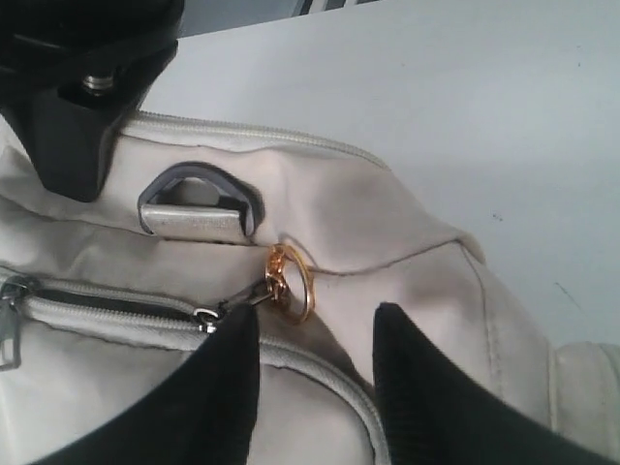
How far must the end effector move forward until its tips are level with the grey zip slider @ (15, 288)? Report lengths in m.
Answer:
0.048
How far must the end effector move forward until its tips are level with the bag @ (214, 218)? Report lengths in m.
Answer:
0.062
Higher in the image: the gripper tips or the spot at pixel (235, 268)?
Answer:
the spot at pixel (235, 268)
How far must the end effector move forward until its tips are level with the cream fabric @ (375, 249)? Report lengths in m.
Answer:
0.036
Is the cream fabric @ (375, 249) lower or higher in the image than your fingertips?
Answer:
higher
